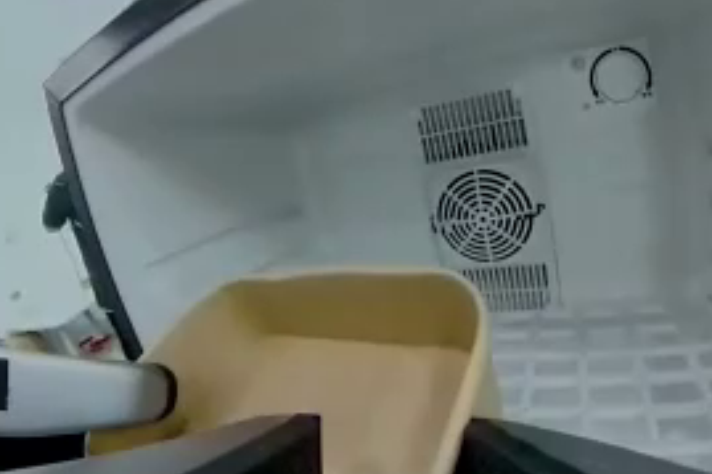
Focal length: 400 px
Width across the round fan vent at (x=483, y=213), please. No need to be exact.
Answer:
8 centimeters.
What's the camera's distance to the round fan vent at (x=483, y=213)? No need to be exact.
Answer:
32 centimeters.
